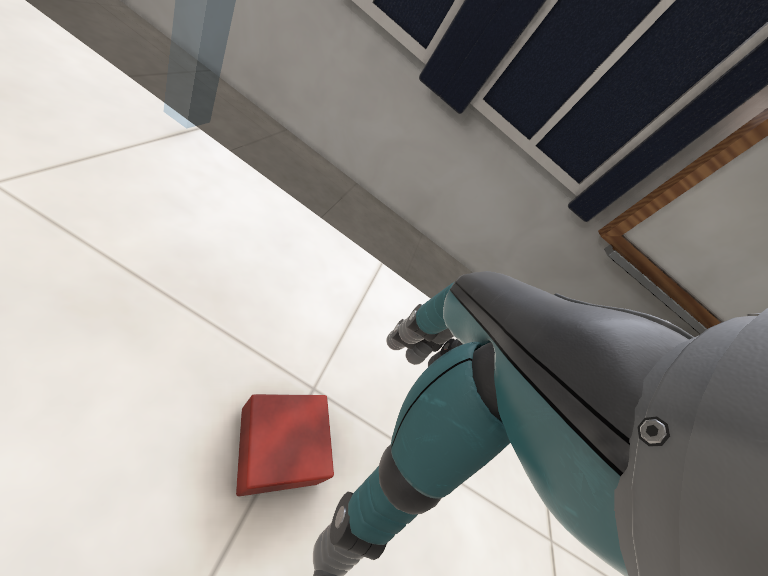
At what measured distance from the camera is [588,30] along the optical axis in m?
1.44

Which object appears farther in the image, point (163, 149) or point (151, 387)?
point (163, 149)

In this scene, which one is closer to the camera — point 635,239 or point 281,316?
point 281,316

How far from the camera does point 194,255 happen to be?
0.31 metres

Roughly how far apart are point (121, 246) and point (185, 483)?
0.657ft

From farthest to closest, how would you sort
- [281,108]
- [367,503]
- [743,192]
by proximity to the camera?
[281,108] → [743,192] → [367,503]

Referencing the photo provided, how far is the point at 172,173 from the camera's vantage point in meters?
0.35

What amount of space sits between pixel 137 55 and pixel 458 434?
2.60m

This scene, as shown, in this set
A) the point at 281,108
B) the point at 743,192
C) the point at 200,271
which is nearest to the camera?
the point at 200,271

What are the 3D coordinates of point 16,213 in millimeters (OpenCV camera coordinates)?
(-282, -57, 245)

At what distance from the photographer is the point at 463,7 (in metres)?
1.47

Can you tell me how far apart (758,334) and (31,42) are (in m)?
0.60

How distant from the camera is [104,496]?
0.18 m

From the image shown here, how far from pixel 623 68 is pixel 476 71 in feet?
2.17

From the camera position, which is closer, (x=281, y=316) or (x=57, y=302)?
(x=57, y=302)

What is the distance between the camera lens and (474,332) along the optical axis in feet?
0.33

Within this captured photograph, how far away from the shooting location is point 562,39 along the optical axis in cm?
148.1

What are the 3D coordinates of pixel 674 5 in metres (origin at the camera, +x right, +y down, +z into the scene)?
(1.209, -1.176, 1.328)

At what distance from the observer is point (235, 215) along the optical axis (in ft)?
1.20

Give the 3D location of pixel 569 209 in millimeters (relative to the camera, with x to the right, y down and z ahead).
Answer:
(1168, -494, 2009)

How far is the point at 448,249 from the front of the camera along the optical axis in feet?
7.89

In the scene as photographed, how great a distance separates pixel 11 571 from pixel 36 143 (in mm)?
326

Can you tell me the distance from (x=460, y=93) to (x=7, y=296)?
6.192 feet
